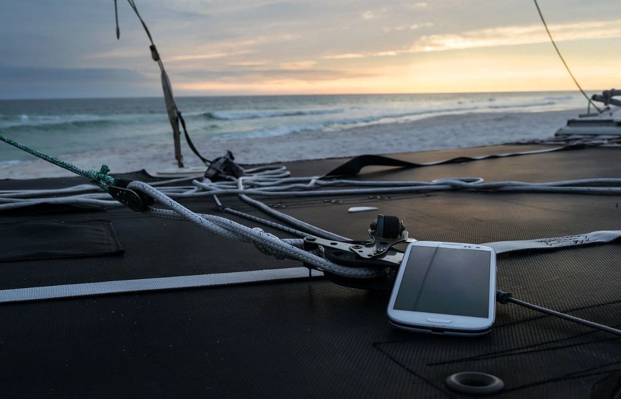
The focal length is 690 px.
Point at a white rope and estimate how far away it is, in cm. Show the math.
Position in the image: (246, 233)
Edges: (127, 187), (375, 276)
Size in pixels = sqrt((375 - 127)**2 + (276 - 187)**2) = 263 px
Actual size ~ 21.7 cm
Depth = focal length * actual size / size in pixels = 690 * 21.7 / 263 = 56.9 cm
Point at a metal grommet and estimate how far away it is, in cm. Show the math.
Position in the image: (474, 383)
Edges: (446, 380), (503, 385)
Size in pixels = sqrt((503 - 446)**2 + (385 - 380)**2) = 57 px
Actual size ~ 3.5 cm
Depth = focal length * actual size / size in pixels = 690 * 3.5 / 57 = 42.4 cm
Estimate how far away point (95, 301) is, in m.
0.553
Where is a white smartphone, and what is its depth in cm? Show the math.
Position in the image: (445, 288)
Edges: (390, 298), (495, 280)
Size in pixels = sqrt((495 - 390)**2 + (298 - 280)**2) = 107 px
Actual size ~ 7.6 cm
Depth = focal length * actual size / size in pixels = 690 * 7.6 / 107 = 49.0 cm
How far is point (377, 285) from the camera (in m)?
0.538
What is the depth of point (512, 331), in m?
0.480
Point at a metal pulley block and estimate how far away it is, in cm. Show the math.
Position in the image: (367, 248)
Edges: (305, 246), (415, 239)
Size in pixels = sqrt((415 - 305)**2 + (246 - 239)**2) = 110 px
Actual size ~ 8.9 cm
Depth = focal length * actual size / size in pixels = 690 * 8.9 / 110 = 55.8 cm
